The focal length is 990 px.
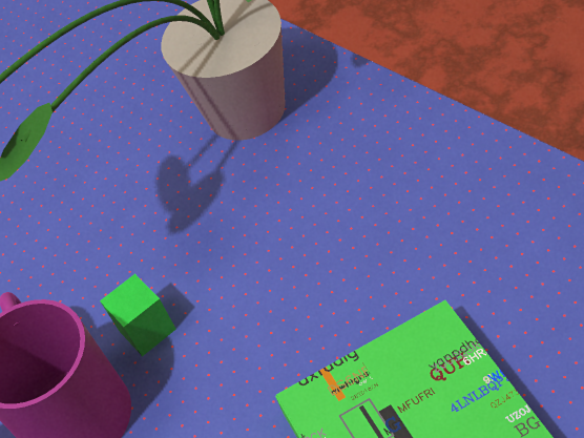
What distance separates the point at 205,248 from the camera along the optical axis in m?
0.71

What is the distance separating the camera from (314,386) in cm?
59.6

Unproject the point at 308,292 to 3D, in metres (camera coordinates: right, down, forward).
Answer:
(0.011, 0.050, 0.669)

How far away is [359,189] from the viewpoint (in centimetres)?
71.5

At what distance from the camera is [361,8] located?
2.02 metres

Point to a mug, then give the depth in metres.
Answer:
(34, 367), 0.642 metres

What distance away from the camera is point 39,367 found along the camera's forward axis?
2.117 ft

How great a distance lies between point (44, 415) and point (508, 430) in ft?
0.87

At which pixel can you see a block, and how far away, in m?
(138, 314), 0.637 m

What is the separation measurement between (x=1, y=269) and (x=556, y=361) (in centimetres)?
40.5

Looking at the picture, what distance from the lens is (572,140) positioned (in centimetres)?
170.8

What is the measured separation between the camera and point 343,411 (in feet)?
1.91

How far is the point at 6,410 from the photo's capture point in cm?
55.8

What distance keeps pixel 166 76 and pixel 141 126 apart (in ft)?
0.19

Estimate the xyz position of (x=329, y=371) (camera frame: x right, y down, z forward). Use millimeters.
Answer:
(23, 93, 600)
